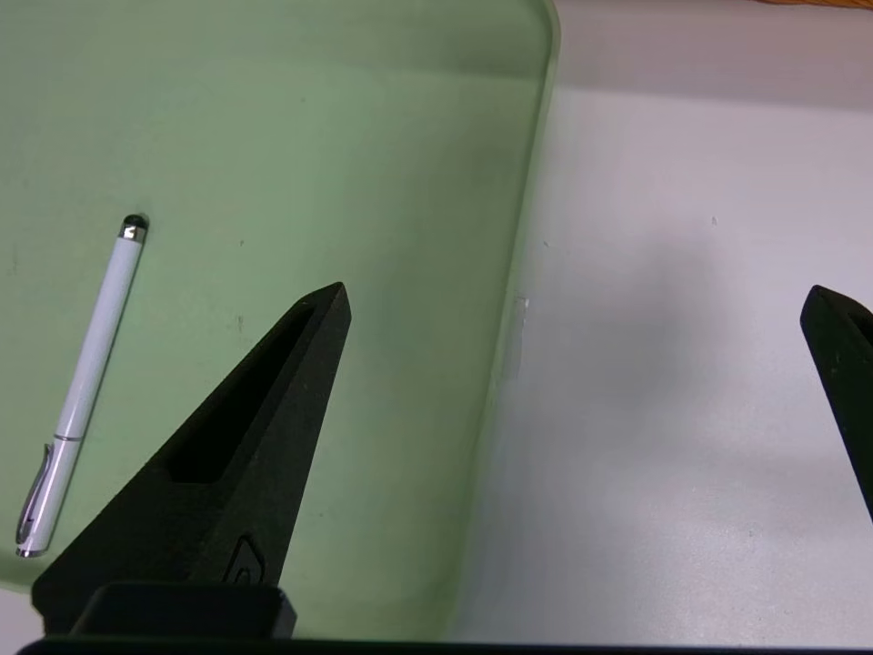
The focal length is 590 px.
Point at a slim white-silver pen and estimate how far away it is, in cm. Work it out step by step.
Position in the image: (50, 485)
Opposite edges: (25, 557), (139, 215)
Apparent size = sqrt((139 - 25)^2 + (557 - 215)^2) = 360 px
Real size ≈ 14.0 cm
Depth = focal length * real size / apparent size = 590 * 14.0 / 360 = 22.9 cm
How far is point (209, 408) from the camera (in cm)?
8.3
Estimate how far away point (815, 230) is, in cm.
21.3
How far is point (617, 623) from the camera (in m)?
0.205
